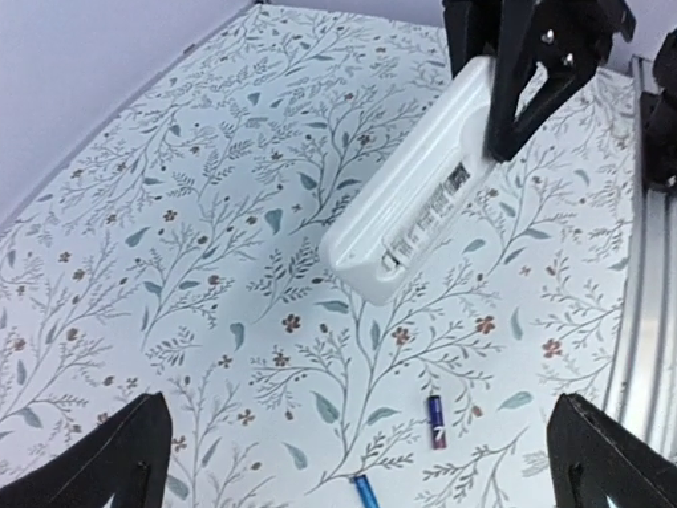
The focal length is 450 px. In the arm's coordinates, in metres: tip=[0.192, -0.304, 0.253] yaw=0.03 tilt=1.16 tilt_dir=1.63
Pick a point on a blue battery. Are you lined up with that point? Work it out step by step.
Blue battery: pixel (434, 403)
Where the gripper would land if lowered straight down: (385, 496)
Offset right in the image: about 0.040 m
Offset up in the image: about 0.071 m
Image right, in the arm's axes = (cos(yaw), sin(yaw)) = (cos(0.03), sin(0.03)) = (1.000, 0.030)
Image up, in the arm's axes = (-sin(yaw), cos(yaw)) = (-0.030, 1.000)
Move = offset right * image right + offset up * image up = 0.040 * (1.000, 0.030) + 0.071 * (-0.030, 1.000) = (0.038, 0.072) m
Target = tip + move = (0.192, -0.304) + (0.038, 0.072) = (0.230, -0.232) m
Length of the move = sqrt(0.038^2 + 0.072^2) = 0.081 m
Lined up (within 0.02 m)? 0.081 >= 0.02, so no
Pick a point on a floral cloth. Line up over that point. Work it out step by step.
Floral cloth: pixel (163, 268)
Where the gripper would land if lowered straight down: (385, 496)
Offset right in the image: about -0.220 m
Offset up in the image: about 0.208 m
Image right, in the arm's axes = (cos(yaw), sin(yaw)) = (cos(0.03), sin(0.03)) = (1.000, 0.030)
Image up, in the arm's axes = (-sin(yaw), cos(yaw)) = (-0.030, 1.000)
Move = offset right * image right + offset up * image up = -0.220 * (1.000, 0.030) + 0.208 * (-0.030, 1.000) = (-0.226, 0.201) m
Target = tip + move = (0.192, -0.304) + (-0.226, 0.201) = (-0.034, -0.103) m
Length of the move = sqrt((-0.226)^2 + 0.201^2) = 0.302 m
Already lined up (within 0.02 m)? 0.302 >= 0.02, so no
